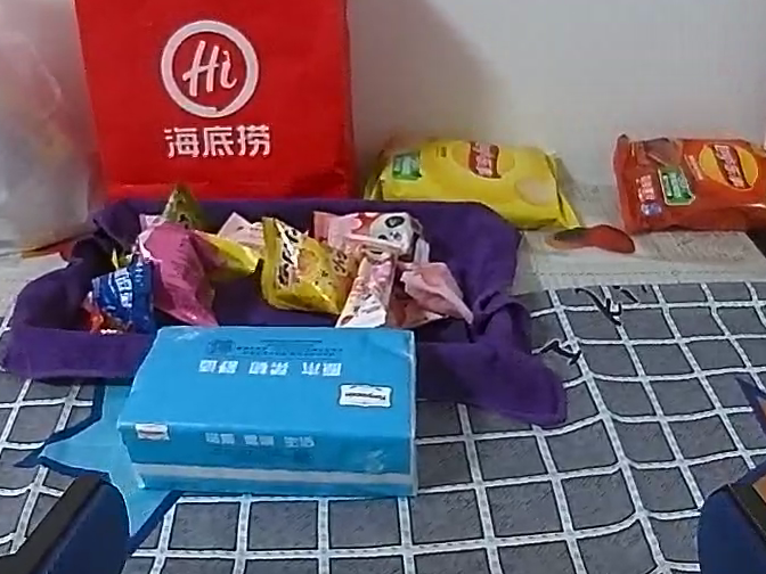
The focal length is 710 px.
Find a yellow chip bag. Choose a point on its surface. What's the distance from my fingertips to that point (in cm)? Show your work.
Where the fingertips would meet: pixel (420, 481), depth ~ 12.9 cm
Yellow chip bag: pixel (511, 178), depth ~ 63.2 cm
Forward = object depth - fingertip depth = 63.2 - 12.9 = 50.3 cm
Right of the fingertips ~ 8.6 cm
Down from the fingertips ~ -13.6 cm
Total distance = sqrt(forward**2 + right**2 + down**2) = sqrt(50.3**2 + 8.6**2 + (-13.6)**2) = 52.8 cm
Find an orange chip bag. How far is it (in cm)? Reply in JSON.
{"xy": [669, 183], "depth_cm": 63.6}
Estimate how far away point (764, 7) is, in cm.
62.1
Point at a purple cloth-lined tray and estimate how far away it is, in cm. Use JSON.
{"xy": [486, 363], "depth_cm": 42.2}
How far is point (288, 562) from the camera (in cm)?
33.4
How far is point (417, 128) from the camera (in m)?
0.691
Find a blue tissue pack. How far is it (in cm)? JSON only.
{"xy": [231, 409], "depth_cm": 34.6}
